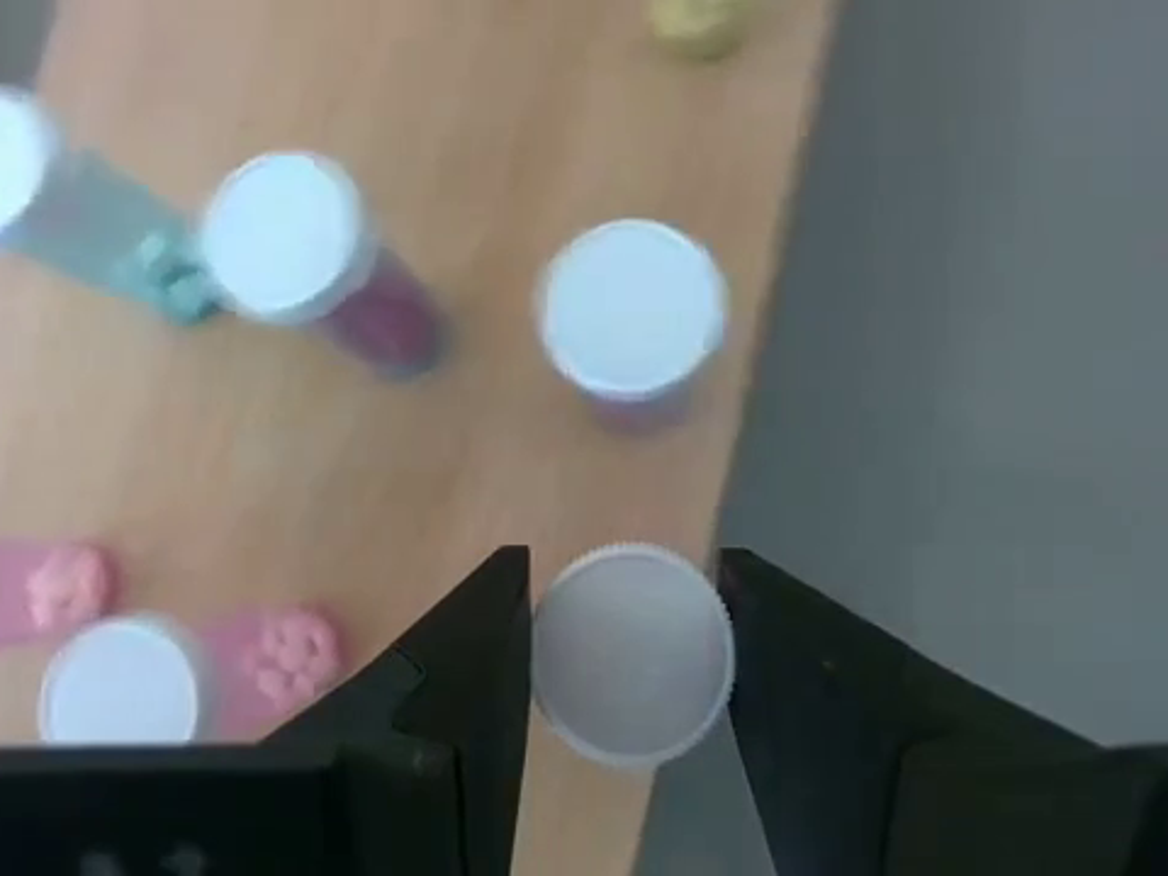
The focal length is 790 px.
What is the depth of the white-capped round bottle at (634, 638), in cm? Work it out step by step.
True span ≈ 2.6 cm
Edge pixels: (628, 766), (639, 545)
Span in pixels = √((639 - 628)² + (766 - 545)²) = 221 px
Distance from the camera = focal length · true span / span in pixels = 790 · 2.6 / 221 = 9.3 cm
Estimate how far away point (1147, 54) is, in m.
0.214
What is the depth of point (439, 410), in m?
0.180
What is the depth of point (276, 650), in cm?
17.3
